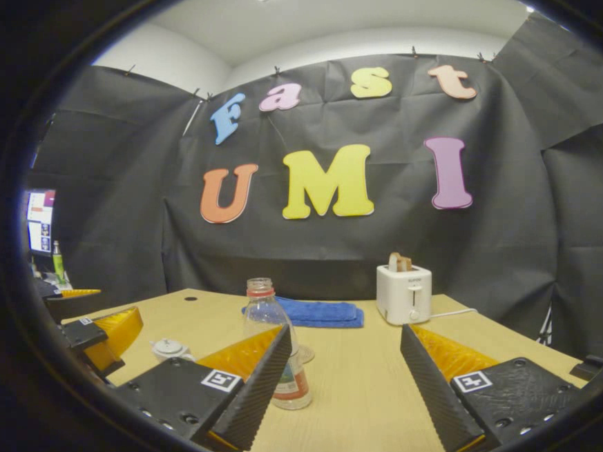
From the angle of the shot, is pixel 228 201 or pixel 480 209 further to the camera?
pixel 228 201

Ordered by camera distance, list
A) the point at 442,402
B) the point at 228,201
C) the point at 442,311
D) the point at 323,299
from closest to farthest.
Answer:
the point at 442,402 → the point at 442,311 → the point at 323,299 → the point at 228,201

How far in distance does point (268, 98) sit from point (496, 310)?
1.58m

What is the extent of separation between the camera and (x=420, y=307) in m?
0.47

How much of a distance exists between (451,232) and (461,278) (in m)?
0.20

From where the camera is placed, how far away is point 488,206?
635 millimetres

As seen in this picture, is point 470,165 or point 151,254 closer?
point 470,165

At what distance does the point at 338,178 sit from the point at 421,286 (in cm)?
55.9

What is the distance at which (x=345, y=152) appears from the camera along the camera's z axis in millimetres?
870

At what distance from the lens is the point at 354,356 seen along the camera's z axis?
0.38 metres

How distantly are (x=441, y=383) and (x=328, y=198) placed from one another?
83.3 cm

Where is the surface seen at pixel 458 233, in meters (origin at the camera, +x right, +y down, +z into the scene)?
(0.559, 0.019, 0.682)

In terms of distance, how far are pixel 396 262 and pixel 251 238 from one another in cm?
60.2

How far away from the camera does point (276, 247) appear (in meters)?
0.91

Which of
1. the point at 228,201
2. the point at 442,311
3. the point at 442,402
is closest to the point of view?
the point at 442,402

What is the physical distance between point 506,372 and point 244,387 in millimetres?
109

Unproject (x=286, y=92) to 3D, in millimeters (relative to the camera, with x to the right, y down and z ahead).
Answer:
(-119, -821, 1047)

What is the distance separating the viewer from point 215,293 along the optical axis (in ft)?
3.05

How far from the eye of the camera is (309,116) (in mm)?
960

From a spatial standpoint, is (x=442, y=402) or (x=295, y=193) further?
(x=295, y=193)

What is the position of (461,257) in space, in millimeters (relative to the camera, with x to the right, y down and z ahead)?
(573, 117, 669)

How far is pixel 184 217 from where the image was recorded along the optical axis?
108.9cm

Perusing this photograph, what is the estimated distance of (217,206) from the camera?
105.1 cm
